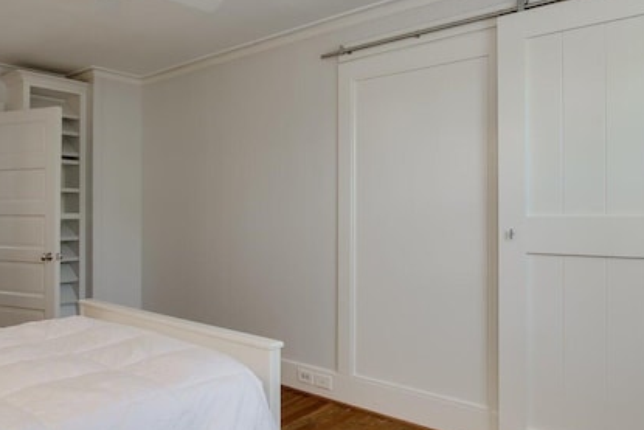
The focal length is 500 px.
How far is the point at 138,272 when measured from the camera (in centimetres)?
454

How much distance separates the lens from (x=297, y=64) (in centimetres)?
343

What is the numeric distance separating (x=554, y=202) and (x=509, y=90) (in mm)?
581

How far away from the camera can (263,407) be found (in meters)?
1.73

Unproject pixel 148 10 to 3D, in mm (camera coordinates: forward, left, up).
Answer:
(3040, 1059, 1249)

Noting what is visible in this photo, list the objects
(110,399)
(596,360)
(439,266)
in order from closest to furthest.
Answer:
(110,399) → (596,360) → (439,266)

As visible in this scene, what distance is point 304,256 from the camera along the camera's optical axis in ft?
11.1

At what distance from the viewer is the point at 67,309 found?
13.8 feet

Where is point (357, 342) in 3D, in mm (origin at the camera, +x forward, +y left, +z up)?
(3119, -220, -786)

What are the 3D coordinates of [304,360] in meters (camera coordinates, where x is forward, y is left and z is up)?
(3.39, 0.12, -0.98)

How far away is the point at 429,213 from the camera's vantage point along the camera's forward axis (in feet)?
9.25

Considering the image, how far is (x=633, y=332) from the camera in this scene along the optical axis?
86.0 inches

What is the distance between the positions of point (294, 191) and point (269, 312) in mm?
885

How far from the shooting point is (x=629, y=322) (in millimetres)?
2195

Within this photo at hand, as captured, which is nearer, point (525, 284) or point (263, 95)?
point (525, 284)

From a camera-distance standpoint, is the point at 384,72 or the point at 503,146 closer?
the point at 503,146

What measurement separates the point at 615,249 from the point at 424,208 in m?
0.96

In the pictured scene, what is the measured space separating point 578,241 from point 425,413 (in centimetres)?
126

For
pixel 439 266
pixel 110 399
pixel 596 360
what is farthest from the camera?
pixel 439 266

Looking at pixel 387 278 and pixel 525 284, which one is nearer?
pixel 525 284

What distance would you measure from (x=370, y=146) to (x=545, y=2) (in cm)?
118

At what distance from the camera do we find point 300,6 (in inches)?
119

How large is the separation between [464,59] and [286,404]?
7.55ft
